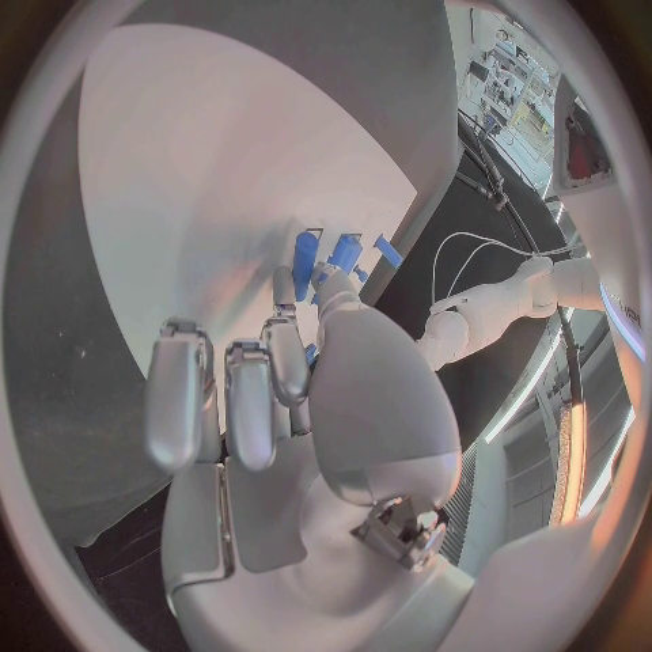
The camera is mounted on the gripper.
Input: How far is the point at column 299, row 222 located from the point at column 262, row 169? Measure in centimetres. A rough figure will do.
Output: Roughly 5 centimetres
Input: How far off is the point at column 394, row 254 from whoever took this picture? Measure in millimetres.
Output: Roughly 232 millimetres
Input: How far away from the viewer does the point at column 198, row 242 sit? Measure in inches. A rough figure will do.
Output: Roughly 3 inches
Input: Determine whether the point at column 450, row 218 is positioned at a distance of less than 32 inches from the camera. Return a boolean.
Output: True
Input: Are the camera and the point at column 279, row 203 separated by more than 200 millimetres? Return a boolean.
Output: False
